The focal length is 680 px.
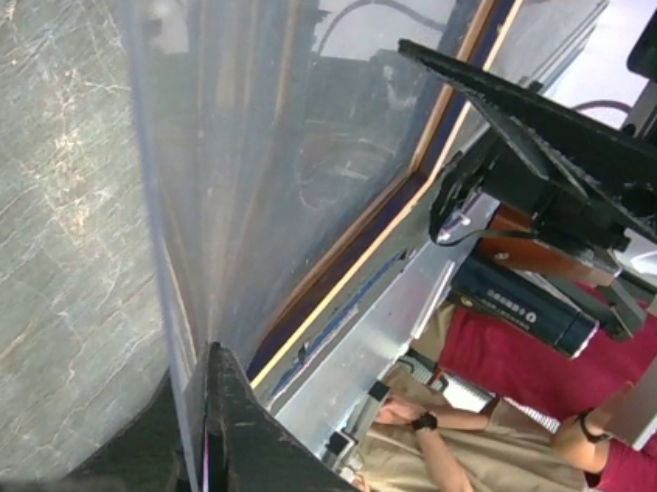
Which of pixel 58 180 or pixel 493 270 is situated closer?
pixel 58 180

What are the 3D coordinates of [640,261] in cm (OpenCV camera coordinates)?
(24.4, 1.4, 58.2)

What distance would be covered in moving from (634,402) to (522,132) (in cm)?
116.3

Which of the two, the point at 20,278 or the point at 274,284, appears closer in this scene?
the point at 20,278

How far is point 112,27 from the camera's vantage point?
142 mm

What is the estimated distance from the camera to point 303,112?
258 millimetres

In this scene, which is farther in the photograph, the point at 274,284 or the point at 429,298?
the point at 429,298

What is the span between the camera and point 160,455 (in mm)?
83

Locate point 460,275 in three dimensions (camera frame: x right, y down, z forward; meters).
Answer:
(0.200, 0.048, 1.101)

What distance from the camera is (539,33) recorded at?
22.75 inches

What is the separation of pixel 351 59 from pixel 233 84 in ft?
0.28

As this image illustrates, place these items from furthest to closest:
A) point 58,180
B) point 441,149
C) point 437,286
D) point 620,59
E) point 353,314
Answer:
1. point 437,286
2. point 620,59
3. point 353,314
4. point 441,149
5. point 58,180

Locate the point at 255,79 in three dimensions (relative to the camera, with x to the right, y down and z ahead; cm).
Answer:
(-2.3, -5.2, 21.2)

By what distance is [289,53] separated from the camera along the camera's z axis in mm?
224

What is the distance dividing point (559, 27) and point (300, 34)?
0.49 m

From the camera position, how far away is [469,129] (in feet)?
1.85

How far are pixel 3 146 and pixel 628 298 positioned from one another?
1596mm

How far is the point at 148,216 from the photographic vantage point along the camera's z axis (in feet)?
0.65

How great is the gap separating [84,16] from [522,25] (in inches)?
16.82

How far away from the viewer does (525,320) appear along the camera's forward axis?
106.2 centimetres

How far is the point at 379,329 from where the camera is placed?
742mm

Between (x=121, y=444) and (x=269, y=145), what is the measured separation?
0.565ft

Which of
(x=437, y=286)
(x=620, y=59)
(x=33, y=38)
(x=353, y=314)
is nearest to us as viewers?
(x=33, y=38)
